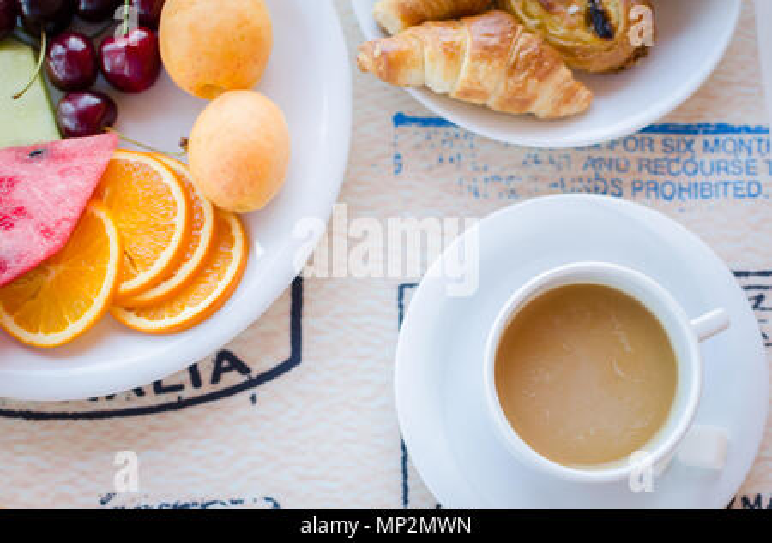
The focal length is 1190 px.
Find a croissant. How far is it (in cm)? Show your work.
Position in the image: (479, 65)
Opposite edges: (364, 43), (589, 89)
Size in the image = sqrt((589 - 364)**2 + (89 - 43)**2) = 230 px
True size ~ 9.7 cm
Depth = focal length * true size / size in the image = 1190 * 9.7 / 230 = 50.2 cm
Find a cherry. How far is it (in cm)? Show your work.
Position in the image: (131, 60)
Opposite edges: (114, 86), (150, 29)
Size in the image = sqrt((150 - 114)**2 + (86 - 29)**2) = 67 px
True size ~ 2.9 cm
Depth = focal length * true size / size in the image = 1190 * 2.9 / 67 = 51.5 cm
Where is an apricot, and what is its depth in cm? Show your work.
Position in the image: (241, 151)
Opposite edges: (235, 211), (244, 91)
Size in the image = sqrt((244 - 235)**2 + (211 - 91)**2) = 120 px
True size ~ 4.9 cm
Depth = focal length * true size / size in the image = 1190 * 4.9 / 120 = 48.6 cm
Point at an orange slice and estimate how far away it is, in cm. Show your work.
Position in the image: (144, 218)
Opposite edges: (138, 153), (151, 286)
Size in the image = sqrt((151 - 138)**2 + (286 - 153)**2) = 134 px
True size ~ 5.7 cm
Depth = focal length * true size / size in the image = 1190 * 5.7 / 134 = 50.6 cm
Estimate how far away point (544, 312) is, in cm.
47.8
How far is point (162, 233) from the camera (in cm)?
50.2
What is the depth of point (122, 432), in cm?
52.7
